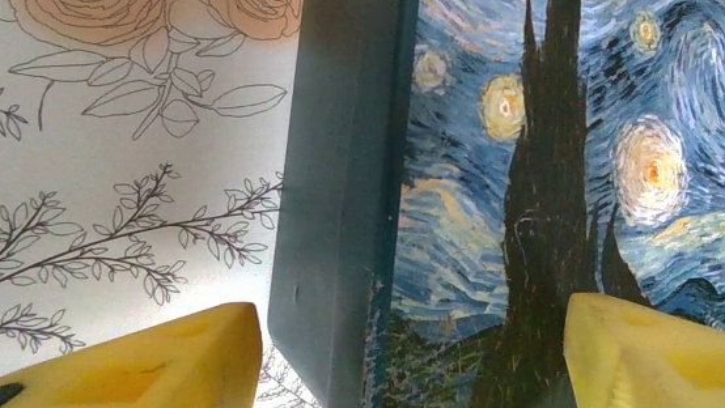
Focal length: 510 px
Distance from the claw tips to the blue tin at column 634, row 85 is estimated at 0.07 meters.
